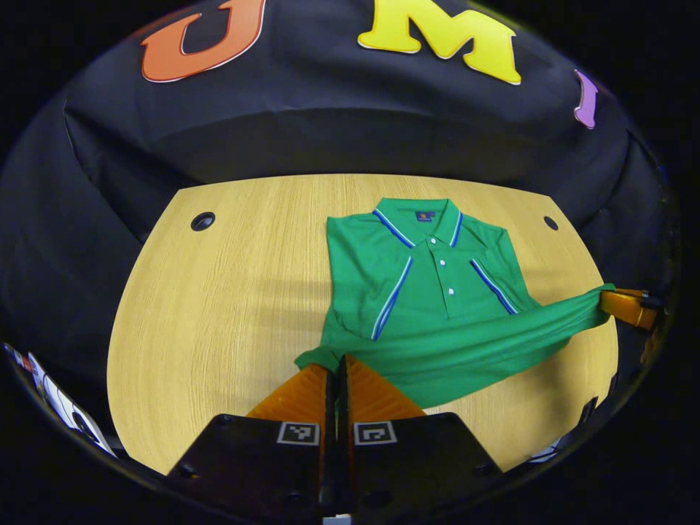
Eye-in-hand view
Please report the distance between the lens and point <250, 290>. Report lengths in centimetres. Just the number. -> 30.3
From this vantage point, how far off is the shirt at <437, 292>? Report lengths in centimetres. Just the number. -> 30.9
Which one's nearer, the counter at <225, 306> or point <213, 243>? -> counter at <225, 306>
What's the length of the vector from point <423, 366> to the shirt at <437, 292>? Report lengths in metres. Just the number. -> 0.125
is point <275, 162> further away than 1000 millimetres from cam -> no
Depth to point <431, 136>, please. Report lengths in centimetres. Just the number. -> 39.1
